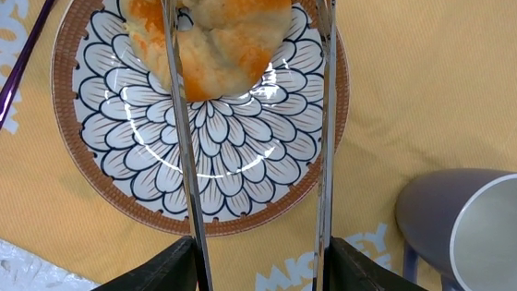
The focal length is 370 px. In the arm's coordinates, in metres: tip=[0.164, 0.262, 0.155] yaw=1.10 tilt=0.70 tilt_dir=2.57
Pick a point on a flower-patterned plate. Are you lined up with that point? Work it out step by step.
Flower-patterned plate: pixel (257, 139)
Spot straight below the gripper: (249, 193)
Gap right in the picture ≈ 0.007 m
Gap up in the picture ≈ 0.042 m
Picture right, in the arm's axes = (cos(yaw), sin(yaw)) = (cos(1.10), sin(1.10)) = (0.454, 0.891)
Picture up, in the arm's axes = (-sin(yaw), cos(yaw)) = (-0.891, 0.454)
Move = gap right × picture right + gap up × picture up = 0.007 × (0.454, 0.891) + 0.042 × (-0.891, 0.454) = (-0.034, 0.025) m
New position = tip + move = (0.164, 0.262) + (-0.034, 0.025) = (0.130, 0.287) m
Distance to move = √((-0.034)² + 0.025²) = 0.042 m
Lined up (within 0.02 m)? 0.042 ≥ 0.02, so no
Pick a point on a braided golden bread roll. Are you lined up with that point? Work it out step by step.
Braided golden bread roll: pixel (240, 9)
Spot straight below the gripper: (249, 193)
Gap right in the picture ≈ -0.005 m
Gap up in the picture ≈ 0.118 m
Picture right, in the arm's axes = (cos(yaw), sin(yaw)) = (cos(1.10), sin(1.10)) = (0.454, 0.891)
Picture up, in the arm's axes = (-sin(yaw), cos(yaw)) = (-0.891, 0.454)
Move = gap right × picture right + gap up × picture up = -0.005 × (0.454, 0.891) + 0.118 × (-0.891, 0.454) = (-0.107, 0.049) m
New position = tip + move = (0.164, 0.262) + (-0.107, 0.049) = (0.057, 0.311) m
Distance to move = √((-0.107)² + 0.049²) = 0.118 m
Lined up (within 0.02 m)? 0.118 ≥ 0.02, so no
